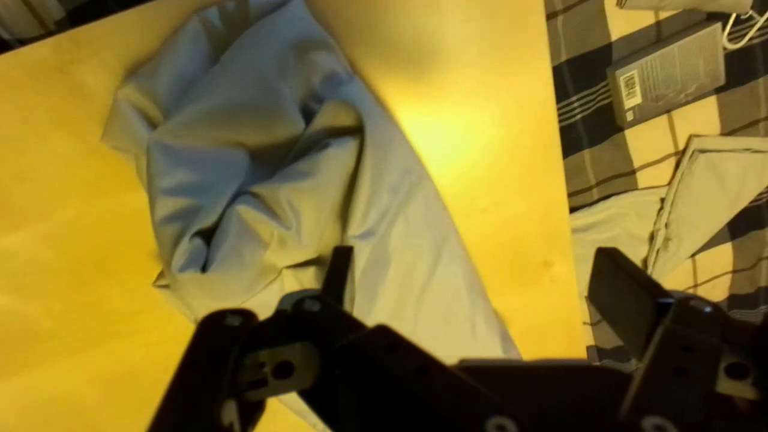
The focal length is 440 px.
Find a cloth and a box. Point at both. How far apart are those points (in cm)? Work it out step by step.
Cloth: at (270, 132), depth ~ 26.1 cm
Box: at (669, 74), depth ~ 70.9 cm
Gap in the image plane ~ 55.4 cm
Depth gap = 70.9 - 26.1 = 44.8 cm
Straight-line distance = sqrt(gap in the image plane**2 + depth gap**2) = sqrt(55.4**2 + 44.8**2) = 71.2 cm
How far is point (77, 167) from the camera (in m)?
0.276
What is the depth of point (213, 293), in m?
0.279
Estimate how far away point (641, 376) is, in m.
0.080
